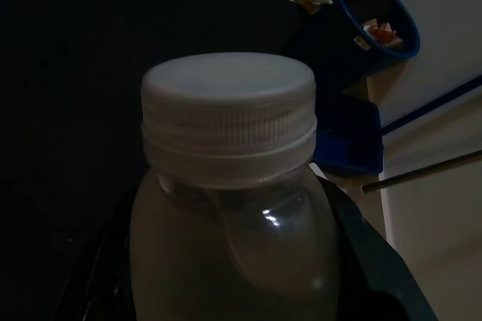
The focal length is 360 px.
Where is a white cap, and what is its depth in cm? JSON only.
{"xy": [228, 123], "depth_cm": 6.0}
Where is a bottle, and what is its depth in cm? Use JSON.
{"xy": [217, 201], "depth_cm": 6.2}
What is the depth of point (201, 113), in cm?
6.1
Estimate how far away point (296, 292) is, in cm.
6.6
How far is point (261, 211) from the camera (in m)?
0.064
